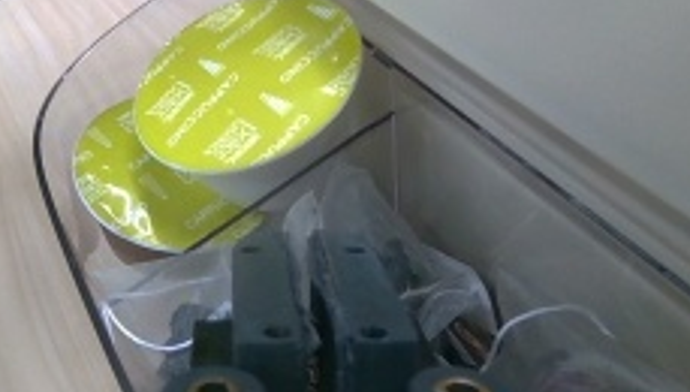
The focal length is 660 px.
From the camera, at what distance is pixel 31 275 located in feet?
0.858

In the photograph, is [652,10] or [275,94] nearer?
[652,10]

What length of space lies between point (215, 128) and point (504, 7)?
6.2cm

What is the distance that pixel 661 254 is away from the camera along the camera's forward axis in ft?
0.333

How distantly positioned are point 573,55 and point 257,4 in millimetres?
84

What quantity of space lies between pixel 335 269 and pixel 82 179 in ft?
0.295

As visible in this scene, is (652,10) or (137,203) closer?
(652,10)

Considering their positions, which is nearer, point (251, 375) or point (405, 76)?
point (251, 375)

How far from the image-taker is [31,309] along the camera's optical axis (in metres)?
0.249

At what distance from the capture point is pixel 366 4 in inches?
5.67

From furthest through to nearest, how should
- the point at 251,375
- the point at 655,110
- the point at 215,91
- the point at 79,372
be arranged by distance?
the point at 79,372 > the point at 215,91 > the point at 655,110 > the point at 251,375

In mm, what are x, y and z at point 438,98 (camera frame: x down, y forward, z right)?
(-19, 133, 17)

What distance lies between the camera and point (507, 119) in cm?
11.9

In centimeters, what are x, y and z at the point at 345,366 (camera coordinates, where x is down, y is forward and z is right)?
(2.0, 7.8, 0.0)

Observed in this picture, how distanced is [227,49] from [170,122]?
2.2 centimetres

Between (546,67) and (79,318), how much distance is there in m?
0.204

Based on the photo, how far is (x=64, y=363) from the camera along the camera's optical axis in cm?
23.1

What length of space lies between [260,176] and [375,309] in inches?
2.32

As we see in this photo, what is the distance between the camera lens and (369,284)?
0.300ft

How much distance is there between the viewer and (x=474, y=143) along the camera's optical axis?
130 mm

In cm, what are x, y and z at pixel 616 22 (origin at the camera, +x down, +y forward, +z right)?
(-2.2, 9.3, 3.4)

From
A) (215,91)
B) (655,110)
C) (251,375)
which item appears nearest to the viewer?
(251,375)

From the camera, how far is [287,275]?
0.094 m
